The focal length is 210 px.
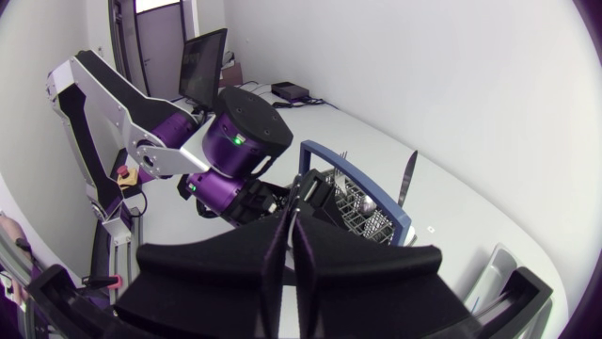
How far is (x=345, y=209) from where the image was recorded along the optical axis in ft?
1.110

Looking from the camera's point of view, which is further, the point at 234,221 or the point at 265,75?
the point at 265,75

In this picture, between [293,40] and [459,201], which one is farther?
[293,40]

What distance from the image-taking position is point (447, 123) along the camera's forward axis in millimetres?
546

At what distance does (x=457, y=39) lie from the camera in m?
0.401

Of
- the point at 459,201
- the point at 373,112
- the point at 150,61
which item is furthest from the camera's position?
the point at 150,61

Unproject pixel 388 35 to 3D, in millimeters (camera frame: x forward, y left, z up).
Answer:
(614, -344, 439)

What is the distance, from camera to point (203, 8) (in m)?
2.074

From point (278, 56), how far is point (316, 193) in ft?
4.483

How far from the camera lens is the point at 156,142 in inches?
6.59

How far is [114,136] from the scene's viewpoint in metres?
2.168

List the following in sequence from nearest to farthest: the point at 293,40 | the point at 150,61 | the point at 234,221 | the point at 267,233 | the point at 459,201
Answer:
the point at 267,233 → the point at 234,221 → the point at 459,201 → the point at 293,40 → the point at 150,61

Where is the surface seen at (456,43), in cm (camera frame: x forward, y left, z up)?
(41.1, -47.3, 33.1)

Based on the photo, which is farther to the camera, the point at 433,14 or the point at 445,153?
the point at 445,153

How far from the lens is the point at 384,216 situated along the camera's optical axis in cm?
31.6

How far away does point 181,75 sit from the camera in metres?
1.248

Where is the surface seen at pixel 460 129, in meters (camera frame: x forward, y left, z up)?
(0.507, -0.519, 0.091)

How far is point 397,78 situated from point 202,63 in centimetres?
90.9

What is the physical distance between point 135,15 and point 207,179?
4.961 meters

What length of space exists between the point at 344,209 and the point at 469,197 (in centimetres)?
46.2

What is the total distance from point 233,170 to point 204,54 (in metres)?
1.012

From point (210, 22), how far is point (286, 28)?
1.770 m

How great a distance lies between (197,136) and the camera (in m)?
0.180
